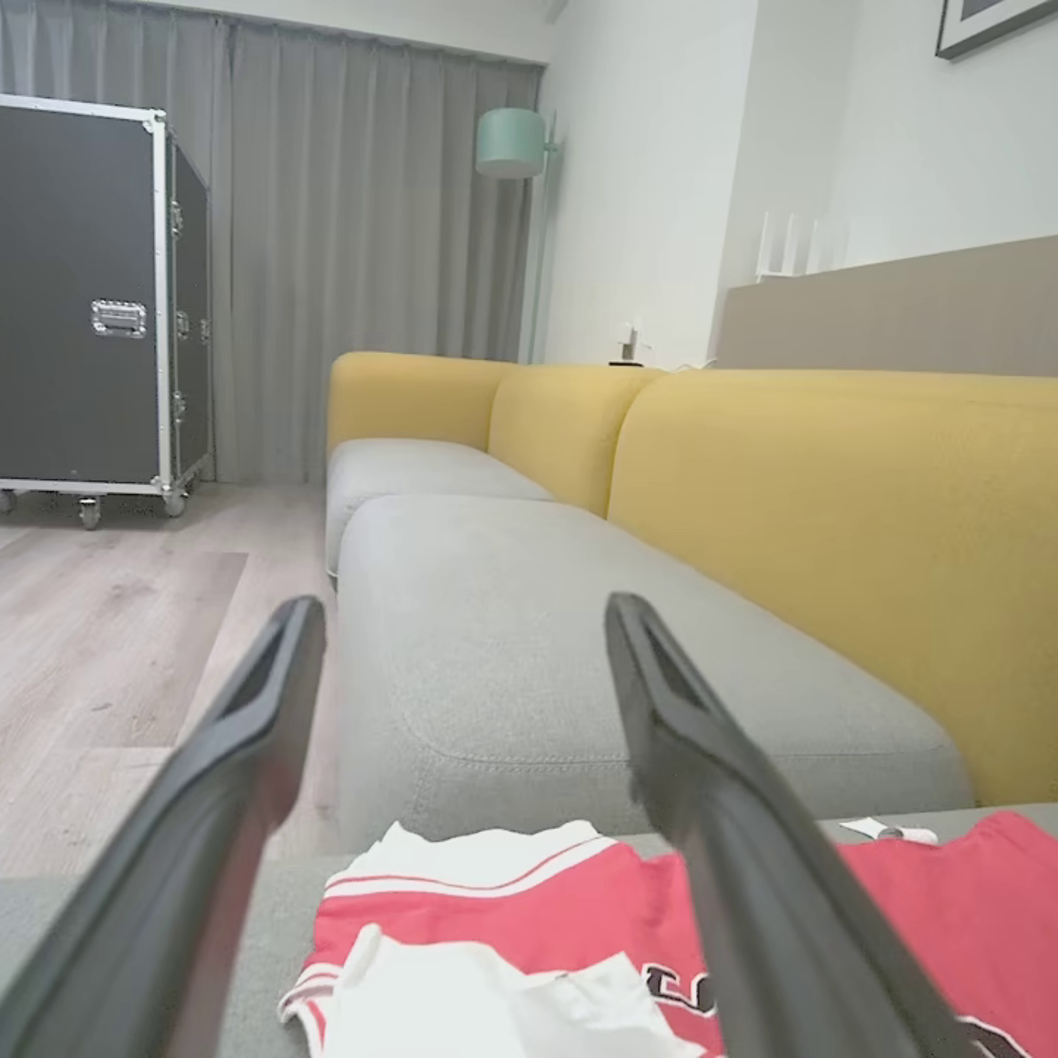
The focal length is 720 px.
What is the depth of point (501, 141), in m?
2.844
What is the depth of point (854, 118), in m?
1.693
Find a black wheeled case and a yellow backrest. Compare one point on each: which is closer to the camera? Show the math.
Black wheeled case: at (50, 294), depth ≈ 216.5 cm
Yellow backrest: at (989, 559), depth ≈ 70.2 cm
Compare the depths: 70.2 < 216.5
Answer: yellow backrest
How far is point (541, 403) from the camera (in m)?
2.123
